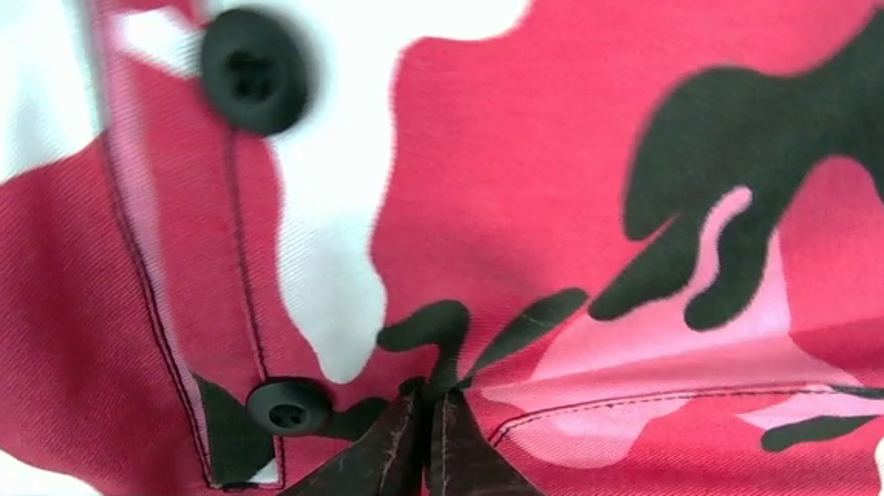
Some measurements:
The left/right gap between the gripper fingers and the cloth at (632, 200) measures 4.1 cm to the right.
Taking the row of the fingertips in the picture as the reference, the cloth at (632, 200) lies above it.
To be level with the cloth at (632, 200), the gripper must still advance 1.4 cm.
